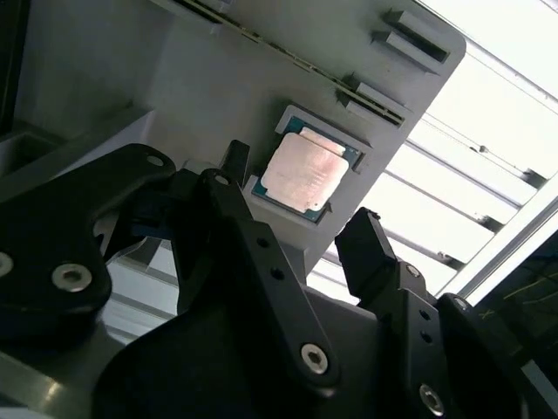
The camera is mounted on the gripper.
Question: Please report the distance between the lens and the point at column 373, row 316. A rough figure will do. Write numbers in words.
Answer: Nine centimetres.

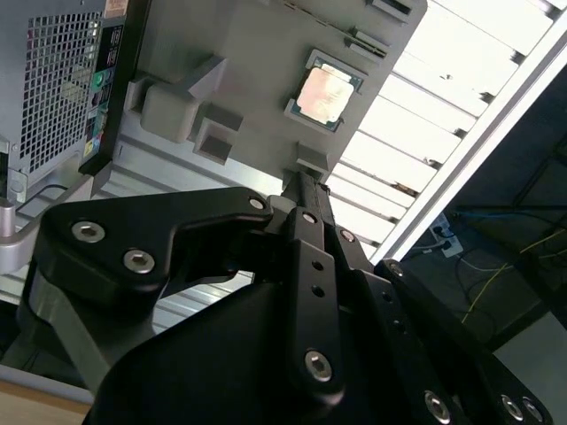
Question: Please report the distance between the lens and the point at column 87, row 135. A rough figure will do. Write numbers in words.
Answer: Thirty-two centimetres.

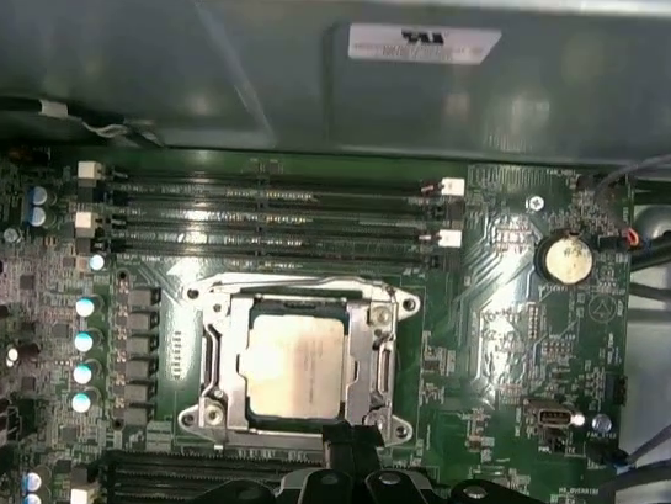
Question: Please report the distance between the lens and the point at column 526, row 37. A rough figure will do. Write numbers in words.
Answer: Ten centimetres.

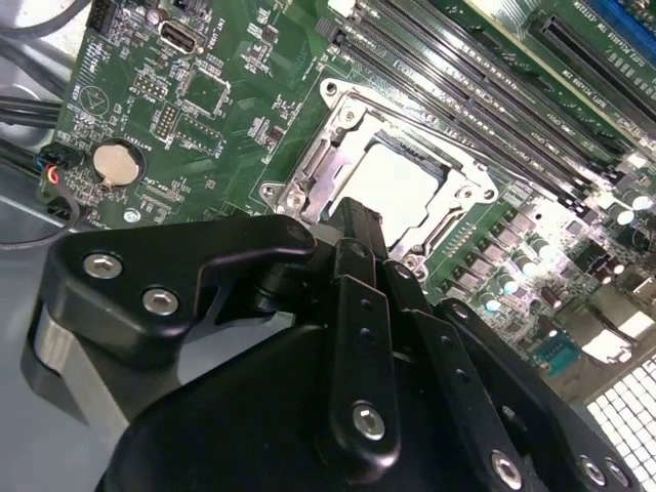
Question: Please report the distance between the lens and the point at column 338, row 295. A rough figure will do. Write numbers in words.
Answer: Nine centimetres.

